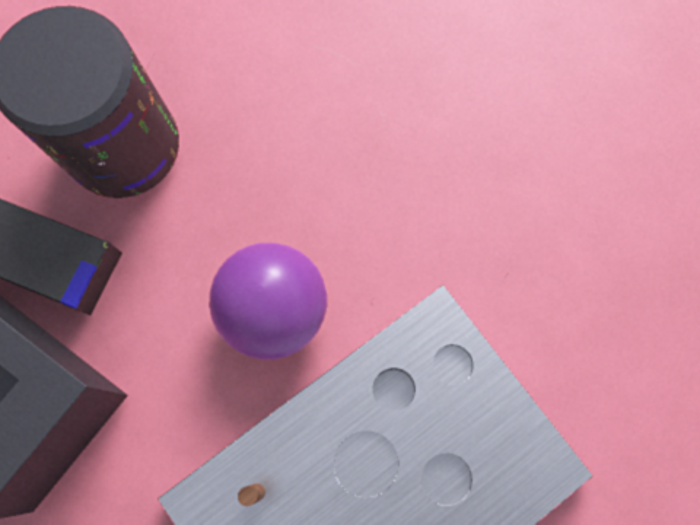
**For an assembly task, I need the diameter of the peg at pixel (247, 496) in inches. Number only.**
0.4

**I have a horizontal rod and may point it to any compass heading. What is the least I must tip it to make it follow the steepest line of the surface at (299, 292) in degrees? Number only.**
38

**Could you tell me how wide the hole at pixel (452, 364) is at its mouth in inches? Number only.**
1.0

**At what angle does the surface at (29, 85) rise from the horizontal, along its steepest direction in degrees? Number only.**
0

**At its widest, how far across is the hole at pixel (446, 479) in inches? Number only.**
1.2

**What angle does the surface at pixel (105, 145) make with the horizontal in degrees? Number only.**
90

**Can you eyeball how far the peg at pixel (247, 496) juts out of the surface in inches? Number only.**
1.3

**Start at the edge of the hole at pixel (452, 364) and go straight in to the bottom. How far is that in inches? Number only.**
0.2

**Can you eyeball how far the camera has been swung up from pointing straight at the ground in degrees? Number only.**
13

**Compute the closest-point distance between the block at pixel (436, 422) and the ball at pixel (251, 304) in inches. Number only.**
0.8

